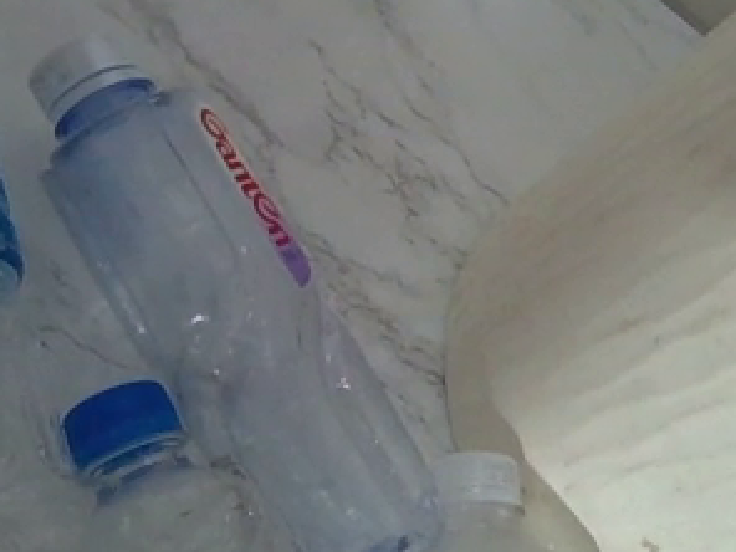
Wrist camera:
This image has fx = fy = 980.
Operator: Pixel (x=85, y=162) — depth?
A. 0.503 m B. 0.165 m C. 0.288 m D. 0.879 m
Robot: C
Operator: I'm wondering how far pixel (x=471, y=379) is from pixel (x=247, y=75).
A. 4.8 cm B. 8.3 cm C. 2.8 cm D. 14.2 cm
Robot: D
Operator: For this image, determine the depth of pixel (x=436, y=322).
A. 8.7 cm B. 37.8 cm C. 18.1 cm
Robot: B
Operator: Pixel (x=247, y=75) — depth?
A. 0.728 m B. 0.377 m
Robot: B
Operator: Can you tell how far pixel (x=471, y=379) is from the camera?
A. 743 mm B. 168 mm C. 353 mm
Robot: C
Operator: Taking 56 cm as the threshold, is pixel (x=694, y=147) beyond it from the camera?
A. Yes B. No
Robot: B
